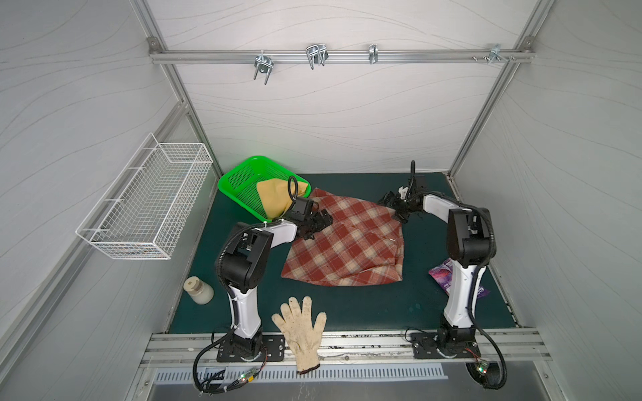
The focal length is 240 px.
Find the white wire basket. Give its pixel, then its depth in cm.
(142, 213), 69.6 cm
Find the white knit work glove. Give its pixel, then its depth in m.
(303, 336), 0.768 m
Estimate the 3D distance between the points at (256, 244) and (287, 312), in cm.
40.4
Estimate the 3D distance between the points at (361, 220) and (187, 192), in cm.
65.9
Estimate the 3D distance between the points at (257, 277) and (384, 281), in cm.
49.5
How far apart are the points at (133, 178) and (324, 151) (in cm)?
72.9
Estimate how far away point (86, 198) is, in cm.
57.6
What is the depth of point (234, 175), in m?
1.13
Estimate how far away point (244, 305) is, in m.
0.56
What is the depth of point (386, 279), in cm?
85.6
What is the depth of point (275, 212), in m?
1.01
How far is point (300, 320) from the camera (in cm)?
80.1
